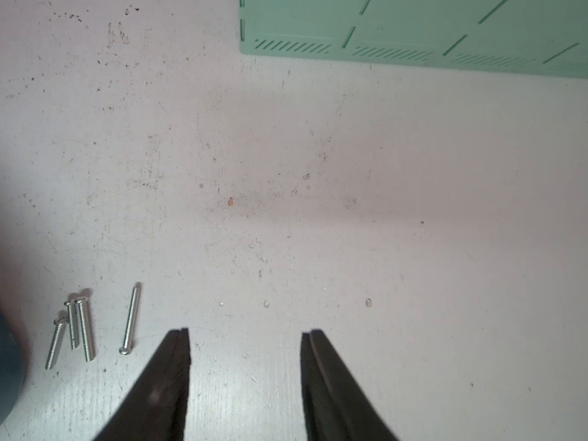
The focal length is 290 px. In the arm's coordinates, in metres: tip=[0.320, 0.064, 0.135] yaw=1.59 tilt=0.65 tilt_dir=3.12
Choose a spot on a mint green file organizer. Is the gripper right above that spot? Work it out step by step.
Mint green file organizer: at (432, 15)
Going straight down, the gripper lands at: (248, 286)
Offset right in the picture ≈ 0.121 m
Offset up in the picture ≈ 0.172 m
Picture right, in the arm's axes = (cos(yaw), sin(yaw)) = (cos(1.59), sin(1.59)) = (-0.019, 1.000)
Picture up, in the arm's axes = (-sin(yaw), cos(yaw)) = (-1.000, -0.019)
Move = offset right · picture right + offset up · picture up = 0.121 · (-0.019, 1.000) + 0.172 · (-1.000, -0.019) = (-0.174, 0.118) m
Goal = tip + move = (0.320, 0.064) + (-0.174, 0.118) = (0.146, 0.182) m
Distance to move = √((-0.174)² + 0.118²) = 0.210 m
Lined up (within 0.02 m)? 0.210 ≥ 0.02, so no
